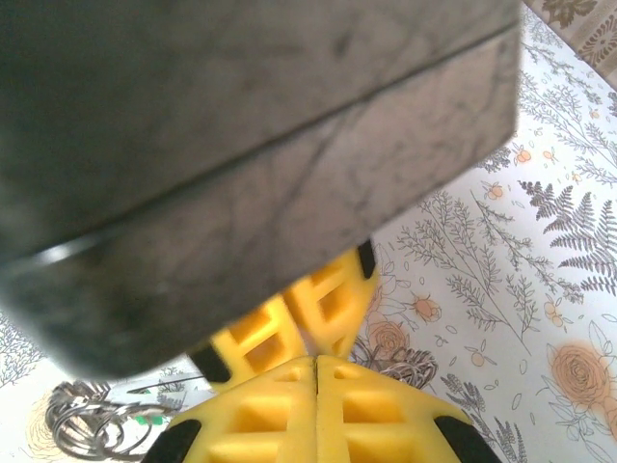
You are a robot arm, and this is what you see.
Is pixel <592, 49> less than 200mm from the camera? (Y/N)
N.

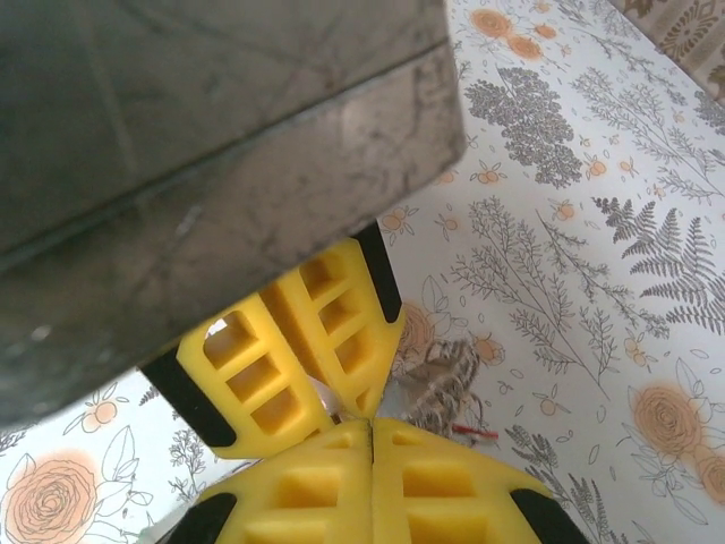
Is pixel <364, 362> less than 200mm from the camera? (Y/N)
Y.

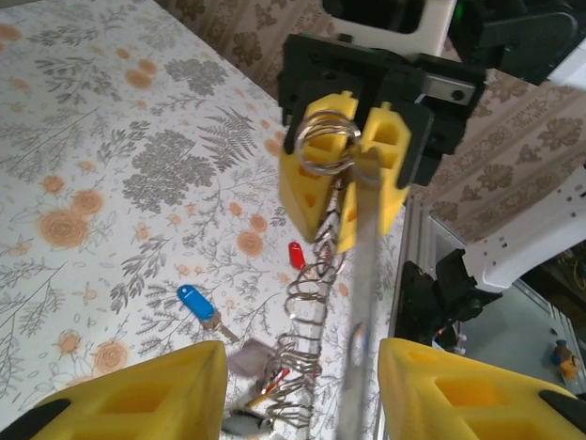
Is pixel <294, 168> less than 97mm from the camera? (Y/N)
N.

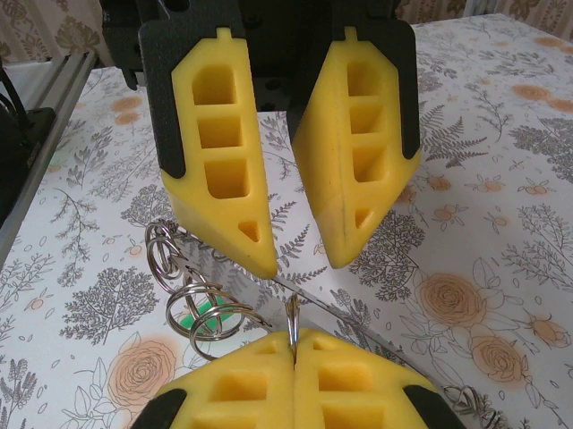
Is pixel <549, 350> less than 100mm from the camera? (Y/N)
N.

